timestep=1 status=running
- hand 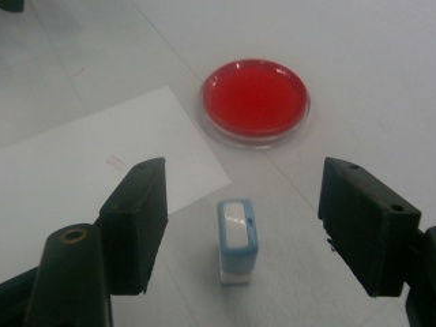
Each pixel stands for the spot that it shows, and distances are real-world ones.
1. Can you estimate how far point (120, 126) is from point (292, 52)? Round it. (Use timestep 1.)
16 cm
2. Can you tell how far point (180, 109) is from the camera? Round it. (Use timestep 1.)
23 cm
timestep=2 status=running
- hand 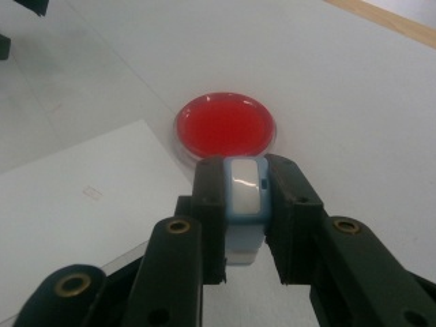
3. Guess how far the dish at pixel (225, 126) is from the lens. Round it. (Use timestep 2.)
23 cm
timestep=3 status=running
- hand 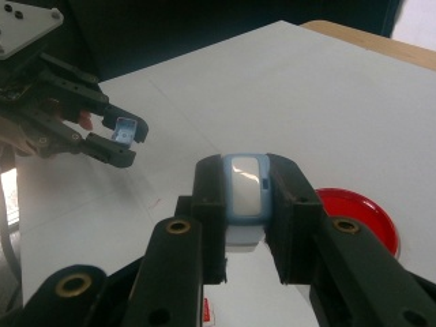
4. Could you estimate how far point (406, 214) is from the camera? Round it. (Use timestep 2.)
20 cm
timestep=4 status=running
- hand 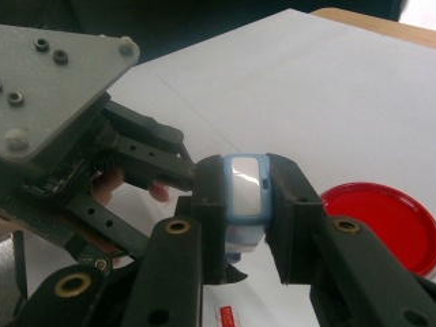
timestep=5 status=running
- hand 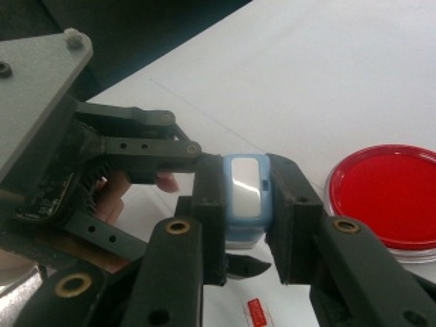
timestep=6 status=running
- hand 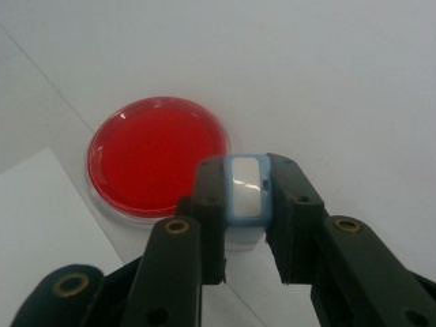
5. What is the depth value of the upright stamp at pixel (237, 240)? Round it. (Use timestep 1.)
11 cm
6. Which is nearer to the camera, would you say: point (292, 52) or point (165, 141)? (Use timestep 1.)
point (165, 141)
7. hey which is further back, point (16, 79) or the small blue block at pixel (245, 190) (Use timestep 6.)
point (16, 79)
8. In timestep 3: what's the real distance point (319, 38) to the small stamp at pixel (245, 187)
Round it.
48 cm
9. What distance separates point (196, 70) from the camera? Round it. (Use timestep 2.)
30 cm
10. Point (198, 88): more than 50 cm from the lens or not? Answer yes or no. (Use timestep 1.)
no
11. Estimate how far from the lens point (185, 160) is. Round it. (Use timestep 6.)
16 cm
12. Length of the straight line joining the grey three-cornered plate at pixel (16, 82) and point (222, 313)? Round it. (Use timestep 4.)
16 cm
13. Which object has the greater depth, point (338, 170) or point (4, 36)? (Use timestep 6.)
point (4, 36)
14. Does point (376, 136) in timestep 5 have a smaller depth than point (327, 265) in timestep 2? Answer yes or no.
no
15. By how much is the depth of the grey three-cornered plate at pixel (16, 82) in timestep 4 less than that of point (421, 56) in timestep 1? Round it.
17 cm
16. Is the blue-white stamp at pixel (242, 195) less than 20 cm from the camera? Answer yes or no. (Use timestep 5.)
yes
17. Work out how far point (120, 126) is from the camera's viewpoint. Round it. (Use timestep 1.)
22 cm
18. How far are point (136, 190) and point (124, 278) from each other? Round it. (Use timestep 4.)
21 cm
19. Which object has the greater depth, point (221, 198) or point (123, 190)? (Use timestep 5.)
point (123, 190)
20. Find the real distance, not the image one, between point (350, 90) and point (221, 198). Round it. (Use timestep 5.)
24 cm
